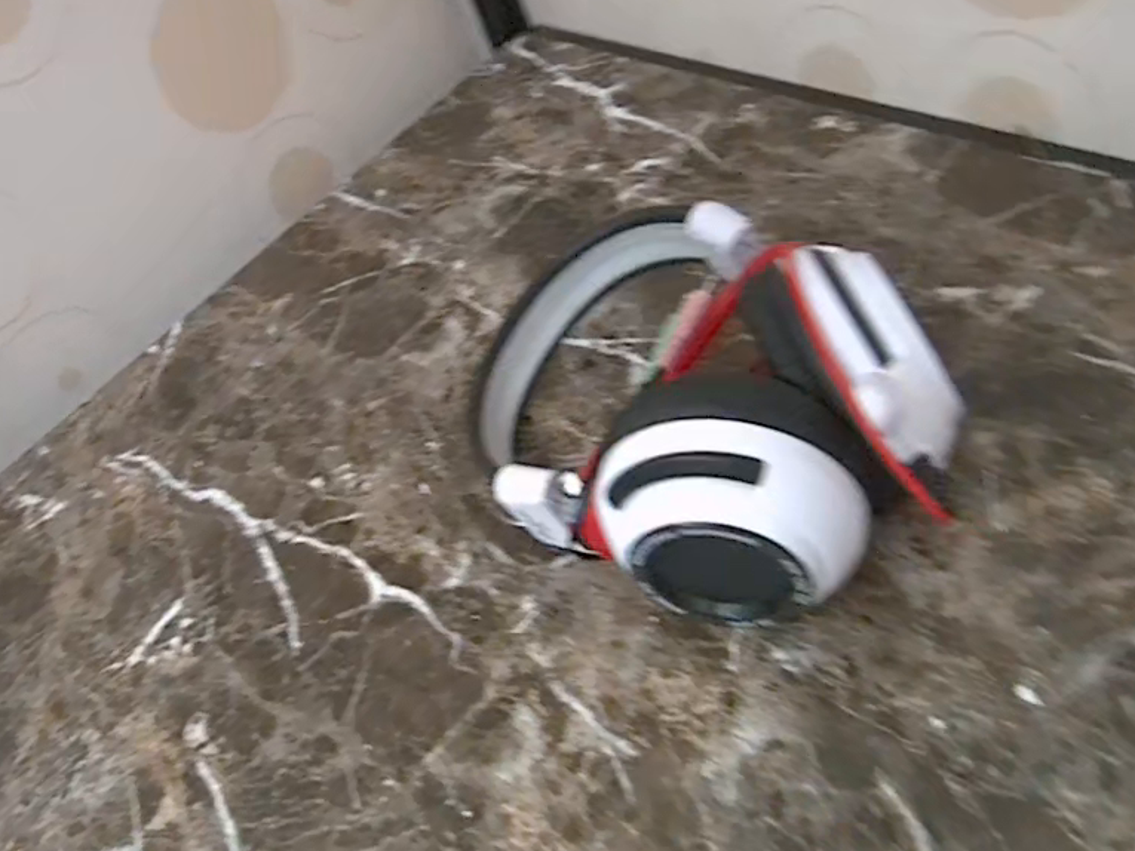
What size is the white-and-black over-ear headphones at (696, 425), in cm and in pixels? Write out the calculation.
True span ≈ 17.1 cm
Opposite edges: (533, 533), (899, 292)
Apparent span = √((899 − 533)² + (533 − 292)²) = 438 px
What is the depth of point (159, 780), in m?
0.453
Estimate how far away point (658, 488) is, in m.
0.343
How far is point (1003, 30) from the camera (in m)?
0.521
